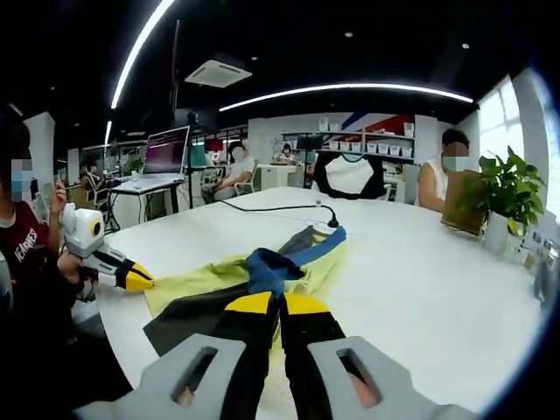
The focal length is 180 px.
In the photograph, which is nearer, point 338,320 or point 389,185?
point 338,320

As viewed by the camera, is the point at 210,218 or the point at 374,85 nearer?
the point at 210,218

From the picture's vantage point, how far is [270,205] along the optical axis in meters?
0.789

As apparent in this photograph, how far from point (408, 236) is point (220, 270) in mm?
525

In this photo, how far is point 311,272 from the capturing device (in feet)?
0.996

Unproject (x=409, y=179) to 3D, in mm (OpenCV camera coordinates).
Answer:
(1117, -252, 1261)

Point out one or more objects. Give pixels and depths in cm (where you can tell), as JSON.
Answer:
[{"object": "table", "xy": [421, 288], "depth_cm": 24.0}, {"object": "garment", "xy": [262, 267]}]

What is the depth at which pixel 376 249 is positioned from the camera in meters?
0.397

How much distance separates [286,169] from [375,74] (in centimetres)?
280.1

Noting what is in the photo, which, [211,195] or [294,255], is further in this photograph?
[211,195]

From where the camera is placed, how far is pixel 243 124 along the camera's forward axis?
6490 mm

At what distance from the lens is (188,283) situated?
271 mm

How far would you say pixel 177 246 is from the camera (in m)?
0.398

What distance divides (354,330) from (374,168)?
1058 mm

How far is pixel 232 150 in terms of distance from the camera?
2.518 metres

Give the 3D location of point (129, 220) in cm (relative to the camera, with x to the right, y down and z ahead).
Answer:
(-149.0, 10.6, 142.0)

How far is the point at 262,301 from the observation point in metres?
0.092

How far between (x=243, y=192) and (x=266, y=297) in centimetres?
245.3
